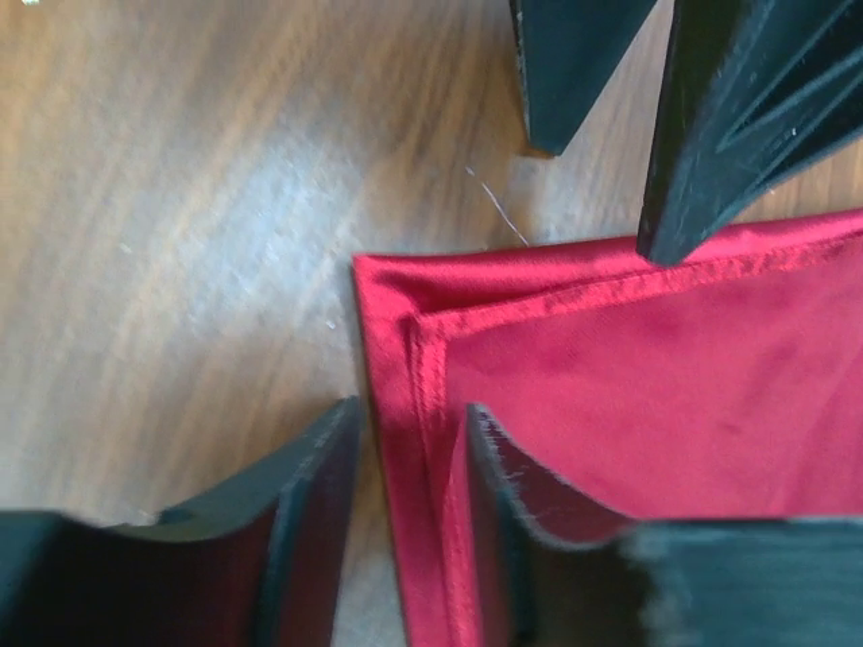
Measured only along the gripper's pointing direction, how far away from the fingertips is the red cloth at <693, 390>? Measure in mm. 30 mm
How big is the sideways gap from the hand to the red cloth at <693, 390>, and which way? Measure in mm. right 102 mm
